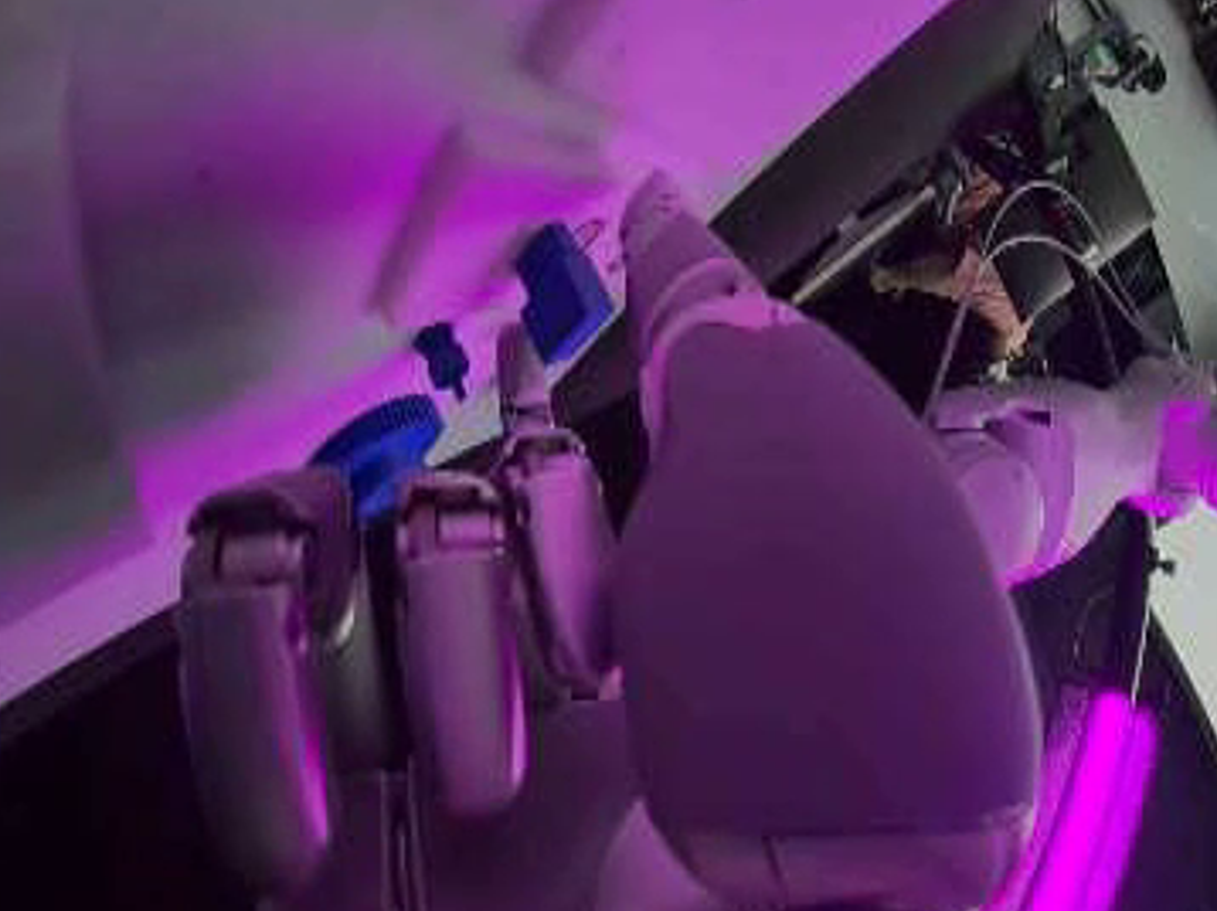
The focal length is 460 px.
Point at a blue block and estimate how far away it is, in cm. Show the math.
Position in the image: (566, 307)
Opposite edges: (526, 247), (586, 342)
Span in pixels = √((586 - 526)² + (342 - 247)²) = 112 px
True span ≈ 2.9 cm
Distance = focal length × true span / span in pixels = 460 × 2.9 / 112 = 11.9 cm
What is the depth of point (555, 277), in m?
0.12
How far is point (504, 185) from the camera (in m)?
0.09
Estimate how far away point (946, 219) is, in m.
1.07
